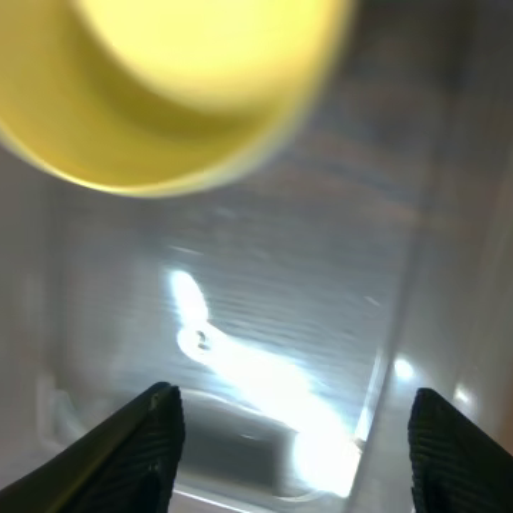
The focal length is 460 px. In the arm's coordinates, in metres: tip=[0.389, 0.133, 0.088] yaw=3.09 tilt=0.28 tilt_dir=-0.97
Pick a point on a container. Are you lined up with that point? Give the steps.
Container: at (305, 291)
Going straight down, the gripper lands at: (332, 294)
Error right in the picture: about -0.011 m
Error up in the picture: about 0.000 m
Picture right, in the arm's axes = (cos(yaw), sin(yaw)) = (cos(3.09), sin(3.09)) = (-0.999, 0.052)
Picture up, in the arm's axes = (-sin(yaw), cos(yaw)) = (-0.052, -0.999)
Move = error right * picture right + error up * picture up = -0.011 * (-0.999, 0.052) + 0.000 * (-0.052, -0.999) = (0.011, -0.001) m
Goal = tip + move = (0.389, 0.133) + (0.011, -0.001) = (0.400, 0.132) m
Distance to move = sqrt(0.011^2 + (-0.001)^2) = 0.011 m
Lined up (within 0.02 m)? 0.011 < 0.02, so yes
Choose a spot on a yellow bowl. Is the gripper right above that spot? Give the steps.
Yellow bowl: at (17, 50)
Going straight down, the gripper lands at: (332, 294)
Error right in the picture: about -0.091 m
Error up in the picture: about 0.084 m
Picture right, in the arm's axes = (cos(yaw), sin(yaw)) = (cos(3.09), sin(3.09)) = (-0.999, 0.052)
Picture up, in the arm's axes = (-sin(yaw), cos(yaw)) = (-0.052, -0.999)
Move = error right * picture right + error up * picture up = -0.091 * (-0.999, 0.052) + 0.084 * (-0.052, -0.999) = (0.087, -0.089) m
Goal = tip + move = (0.389, 0.133) + (0.087, -0.089) = (0.476, 0.044) m
Distance to move = sqrt(0.087^2 + (-0.089)^2) = 0.124 m
Lined up (within 0.02 m)? 0.124 >= 0.02, so no
